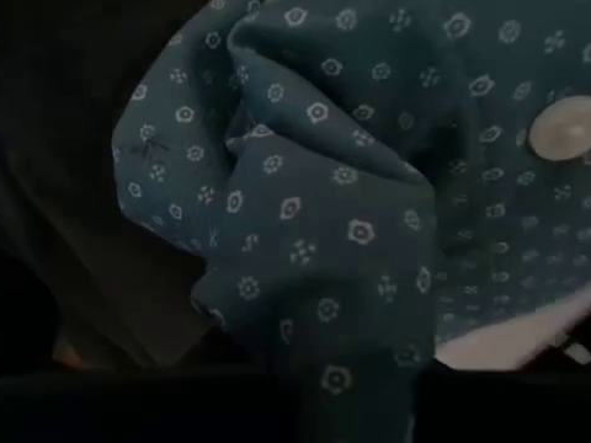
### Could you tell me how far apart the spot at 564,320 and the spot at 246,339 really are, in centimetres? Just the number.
39.5

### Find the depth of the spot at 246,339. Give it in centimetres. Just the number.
6.9

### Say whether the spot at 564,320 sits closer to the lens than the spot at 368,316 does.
No

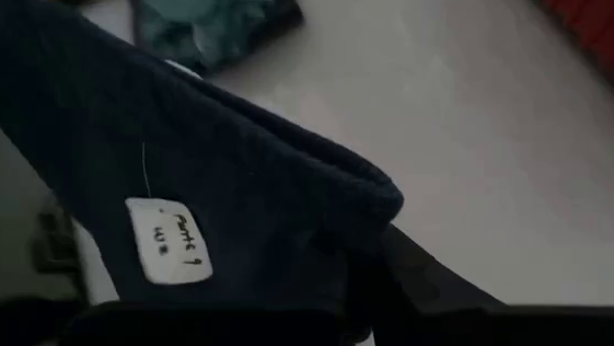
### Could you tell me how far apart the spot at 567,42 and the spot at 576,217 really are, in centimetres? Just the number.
22.3

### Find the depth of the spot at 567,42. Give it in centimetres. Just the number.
42.8

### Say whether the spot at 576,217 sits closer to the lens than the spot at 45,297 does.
Yes

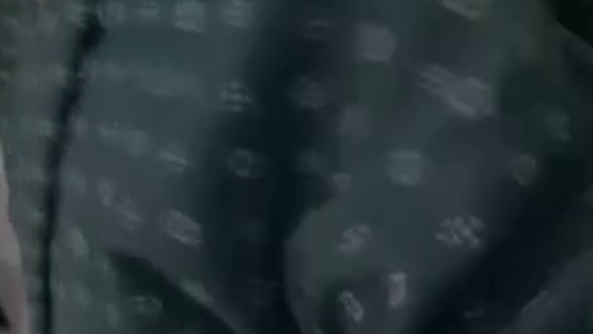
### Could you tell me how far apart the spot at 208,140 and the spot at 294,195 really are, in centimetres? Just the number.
1.5

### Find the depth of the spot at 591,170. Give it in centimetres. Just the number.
7.9

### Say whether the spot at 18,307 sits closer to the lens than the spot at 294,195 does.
No

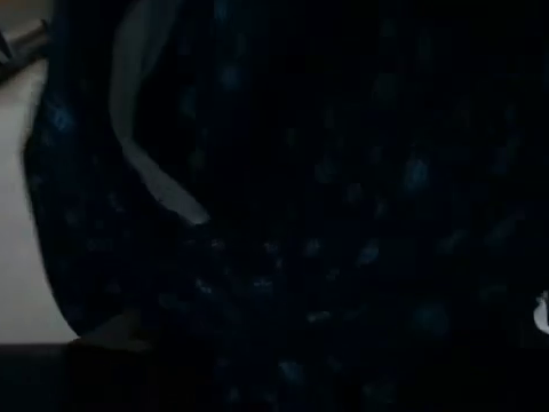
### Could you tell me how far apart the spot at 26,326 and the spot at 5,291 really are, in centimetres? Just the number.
2.7

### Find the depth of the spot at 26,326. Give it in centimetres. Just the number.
20.4

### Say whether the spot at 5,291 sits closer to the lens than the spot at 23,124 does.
Yes

